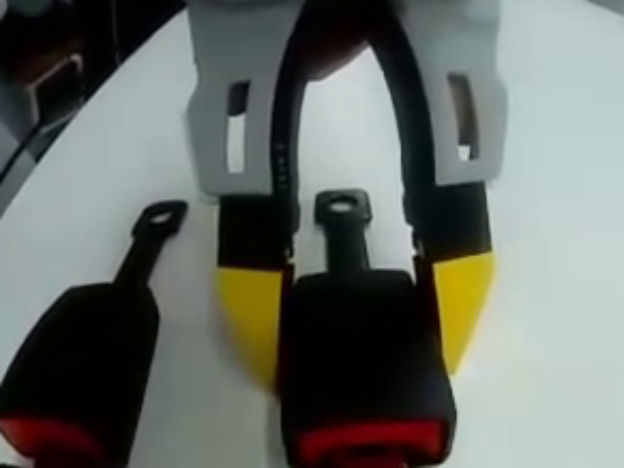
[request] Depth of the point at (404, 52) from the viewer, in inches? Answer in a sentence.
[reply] Looking through the camera, the point at (404, 52) is about 5.0 in away.
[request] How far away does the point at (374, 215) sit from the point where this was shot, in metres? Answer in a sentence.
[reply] The point at (374, 215) lies at roughly 0.244 m from the camera.
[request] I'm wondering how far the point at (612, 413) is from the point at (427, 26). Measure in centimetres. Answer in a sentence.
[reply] A straight line from the point at (427, 26) to the point at (612, 413) would be 15.3 cm long.
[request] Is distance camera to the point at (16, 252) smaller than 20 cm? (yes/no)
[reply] no
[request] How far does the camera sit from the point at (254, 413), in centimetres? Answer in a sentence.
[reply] The distance between the lens and the point at (254, 413) is 15.2 cm.
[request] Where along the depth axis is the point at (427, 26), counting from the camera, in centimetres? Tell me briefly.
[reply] The point at (427, 26) is at a depth of 12.0 cm.
